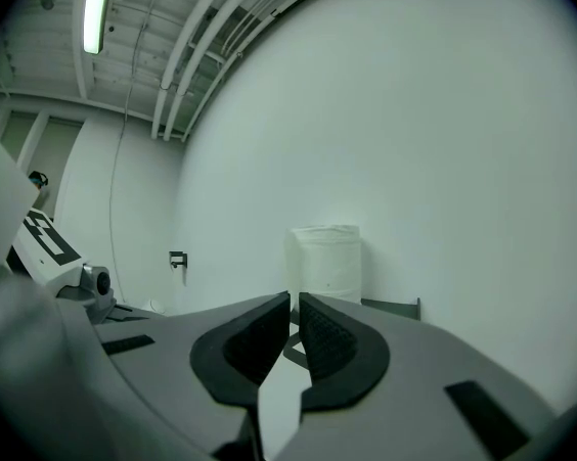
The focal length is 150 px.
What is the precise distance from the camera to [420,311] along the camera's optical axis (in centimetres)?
15.0

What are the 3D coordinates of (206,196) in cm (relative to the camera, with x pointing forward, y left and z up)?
(73.6, 42.9, 17.1)

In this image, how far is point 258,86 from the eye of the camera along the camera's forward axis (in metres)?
0.498

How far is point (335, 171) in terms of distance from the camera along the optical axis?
0.822 ft

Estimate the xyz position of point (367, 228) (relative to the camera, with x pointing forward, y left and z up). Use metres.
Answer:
(0.209, -0.115, 0.002)

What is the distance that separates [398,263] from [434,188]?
0.108m

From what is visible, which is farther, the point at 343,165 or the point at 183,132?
the point at 183,132

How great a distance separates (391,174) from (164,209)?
7.589 feet

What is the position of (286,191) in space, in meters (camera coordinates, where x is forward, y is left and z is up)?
(0.328, 0.003, 0.085)

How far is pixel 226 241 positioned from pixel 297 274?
0.412 metres

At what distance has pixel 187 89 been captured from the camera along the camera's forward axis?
1023 mm

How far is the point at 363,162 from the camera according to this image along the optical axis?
21.5 cm

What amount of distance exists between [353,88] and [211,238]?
27.12 inches

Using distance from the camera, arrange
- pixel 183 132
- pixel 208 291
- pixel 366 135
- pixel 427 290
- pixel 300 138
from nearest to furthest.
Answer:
1. pixel 427 290
2. pixel 366 135
3. pixel 300 138
4. pixel 208 291
5. pixel 183 132

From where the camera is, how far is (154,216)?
1602 mm

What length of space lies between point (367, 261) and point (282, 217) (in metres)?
0.192

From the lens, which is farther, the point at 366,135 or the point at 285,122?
the point at 285,122

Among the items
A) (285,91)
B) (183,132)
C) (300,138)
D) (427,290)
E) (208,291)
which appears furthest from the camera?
(183,132)

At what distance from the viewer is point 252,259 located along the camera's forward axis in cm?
40.0

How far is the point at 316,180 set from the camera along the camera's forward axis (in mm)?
277

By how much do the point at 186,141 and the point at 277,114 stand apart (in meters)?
2.333

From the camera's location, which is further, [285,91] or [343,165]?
[285,91]

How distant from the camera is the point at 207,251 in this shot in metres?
0.651
